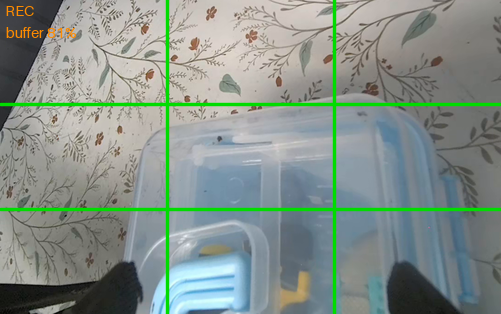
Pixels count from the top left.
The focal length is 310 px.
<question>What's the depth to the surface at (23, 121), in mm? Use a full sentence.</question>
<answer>The camera sees the surface at (23, 121) at a depth of 539mm.</answer>
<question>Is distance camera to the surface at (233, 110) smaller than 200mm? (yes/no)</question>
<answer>no</answer>
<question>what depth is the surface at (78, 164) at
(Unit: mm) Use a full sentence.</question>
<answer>The surface at (78, 164) sits 430mm from the camera.</answer>
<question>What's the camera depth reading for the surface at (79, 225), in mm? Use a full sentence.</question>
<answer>From the lens, the surface at (79, 225) is about 402mm away.</answer>
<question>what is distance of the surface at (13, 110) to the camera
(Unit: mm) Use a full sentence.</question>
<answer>From the viewpoint of this photo, the surface at (13, 110) is 571mm away.</answer>
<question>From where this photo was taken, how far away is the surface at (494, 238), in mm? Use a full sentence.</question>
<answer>The surface at (494, 238) appears at a camera distance of 190mm.</answer>
